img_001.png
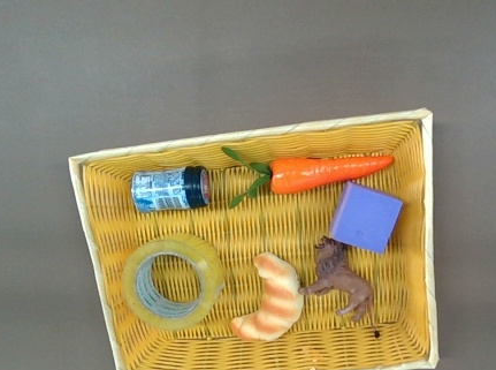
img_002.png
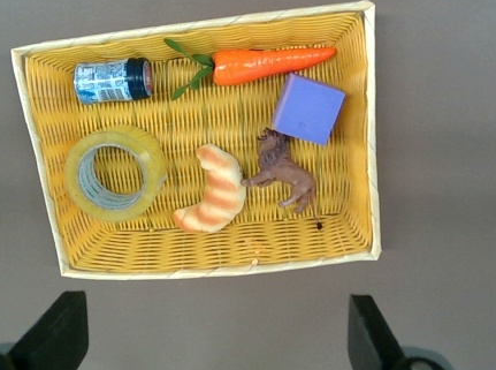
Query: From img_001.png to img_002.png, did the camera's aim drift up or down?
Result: down
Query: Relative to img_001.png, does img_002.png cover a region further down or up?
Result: down
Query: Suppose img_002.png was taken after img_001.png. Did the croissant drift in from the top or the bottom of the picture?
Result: the bottom
